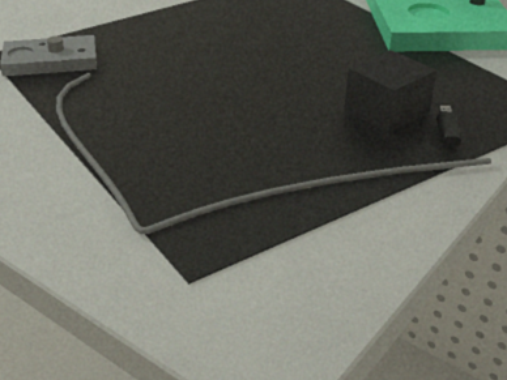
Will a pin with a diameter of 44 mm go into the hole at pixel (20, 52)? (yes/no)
No
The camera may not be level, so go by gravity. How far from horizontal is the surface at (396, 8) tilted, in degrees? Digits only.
0
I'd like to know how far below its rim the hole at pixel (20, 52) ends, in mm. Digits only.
3
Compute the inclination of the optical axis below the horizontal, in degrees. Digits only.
37
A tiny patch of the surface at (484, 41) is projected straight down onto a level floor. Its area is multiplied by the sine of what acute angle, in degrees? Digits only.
0
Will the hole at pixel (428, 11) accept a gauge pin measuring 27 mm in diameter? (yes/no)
Yes
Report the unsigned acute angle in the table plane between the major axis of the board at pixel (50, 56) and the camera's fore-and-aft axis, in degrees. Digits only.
77
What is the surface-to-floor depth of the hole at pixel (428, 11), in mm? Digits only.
5
